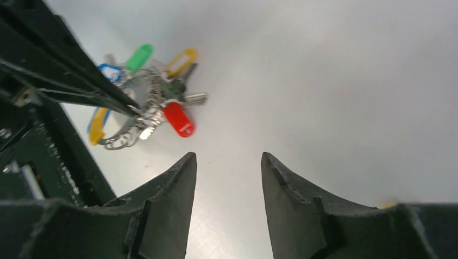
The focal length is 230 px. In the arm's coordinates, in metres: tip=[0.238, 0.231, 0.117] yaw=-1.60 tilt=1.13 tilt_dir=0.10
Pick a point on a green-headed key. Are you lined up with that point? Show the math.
Green-headed key: at (139, 56)
Going straight down, the gripper lands at: (256, 167)
Error right in the image ≈ -0.164 m
Error up in the image ≈ 0.160 m
Image right, in the arm's axes = (cos(yaw), sin(yaw)) = (cos(-1.60), sin(-1.60)) = (-0.029, -1.000)
Image up, in the arm's axes = (-sin(yaw), cos(yaw)) = (1.000, -0.029)
Move = error right × image right + error up × image up = -0.164 × (-0.029, -1.000) + 0.160 × (1.000, -0.029) = (0.165, 0.159) m
New position = tip + move = (0.238, 0.231) + (0.165, 0.159) = (0.403, 0.390) m
Length of the move = √(0.165² + 0.159²) = 0.229 m
Lined up (within 0.02 m)? 0.229 ≥ 0.02, so no
